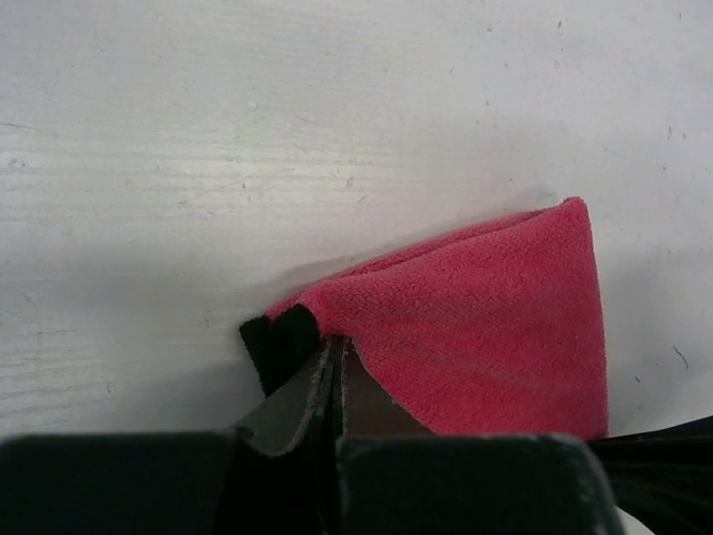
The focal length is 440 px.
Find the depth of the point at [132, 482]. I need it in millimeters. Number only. 31
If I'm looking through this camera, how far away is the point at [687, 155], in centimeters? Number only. 25
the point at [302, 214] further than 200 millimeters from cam nope
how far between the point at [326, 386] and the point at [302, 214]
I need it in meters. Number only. 0.07
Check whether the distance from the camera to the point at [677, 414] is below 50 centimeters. yep
